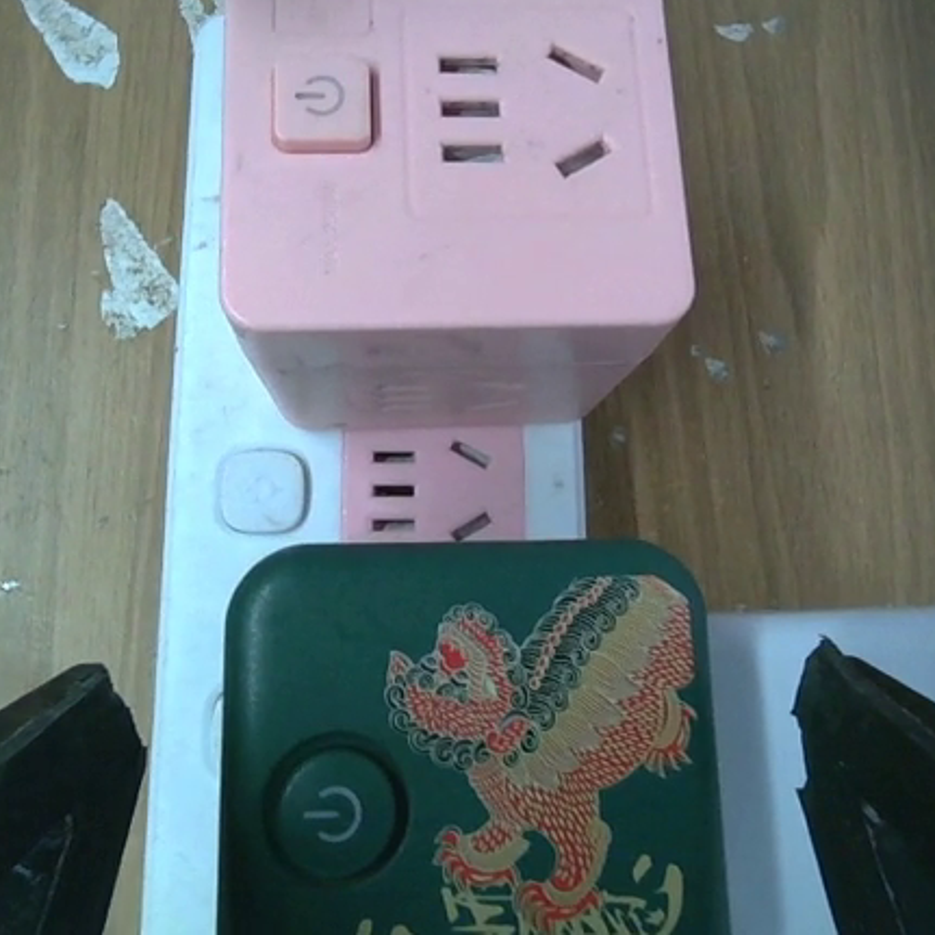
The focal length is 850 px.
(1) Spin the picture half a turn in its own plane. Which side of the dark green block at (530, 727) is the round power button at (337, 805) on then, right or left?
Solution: right
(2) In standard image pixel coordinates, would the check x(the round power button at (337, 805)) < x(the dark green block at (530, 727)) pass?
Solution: yes
